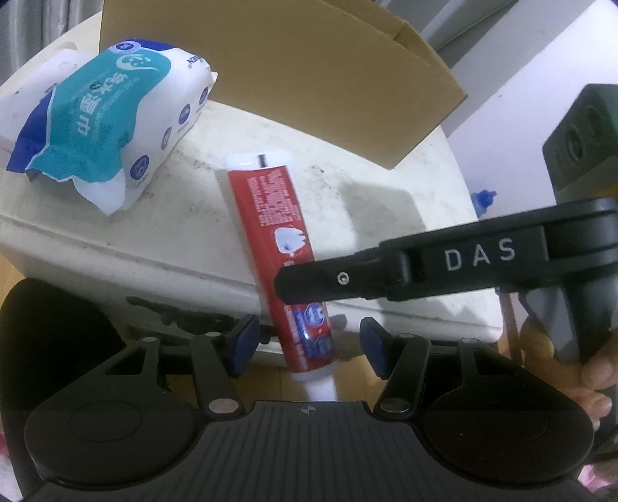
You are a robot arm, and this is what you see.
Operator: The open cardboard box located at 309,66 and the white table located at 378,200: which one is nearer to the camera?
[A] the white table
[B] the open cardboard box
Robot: B
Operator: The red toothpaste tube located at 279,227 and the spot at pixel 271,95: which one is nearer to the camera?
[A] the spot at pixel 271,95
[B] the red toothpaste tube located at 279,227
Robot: B
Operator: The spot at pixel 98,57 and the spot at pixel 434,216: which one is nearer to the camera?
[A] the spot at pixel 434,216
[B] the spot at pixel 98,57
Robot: B
